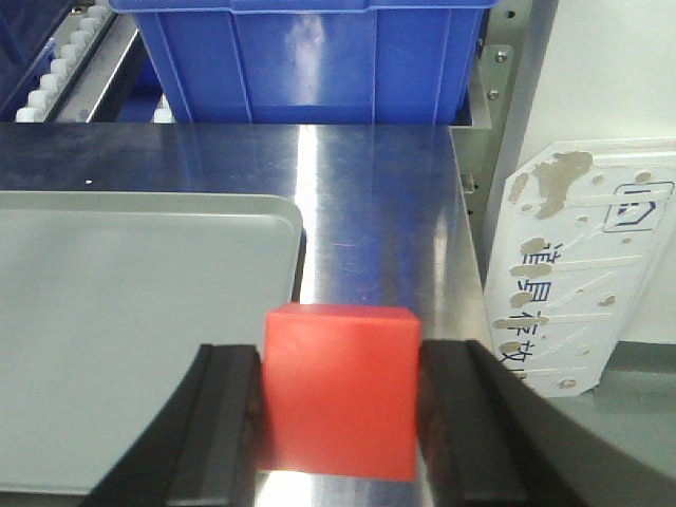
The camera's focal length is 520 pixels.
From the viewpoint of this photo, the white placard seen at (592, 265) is 870 mm away.
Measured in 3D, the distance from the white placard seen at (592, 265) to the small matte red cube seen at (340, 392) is 871 mm.
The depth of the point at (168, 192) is 435 mm.
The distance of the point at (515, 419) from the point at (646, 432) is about 1205 mm.
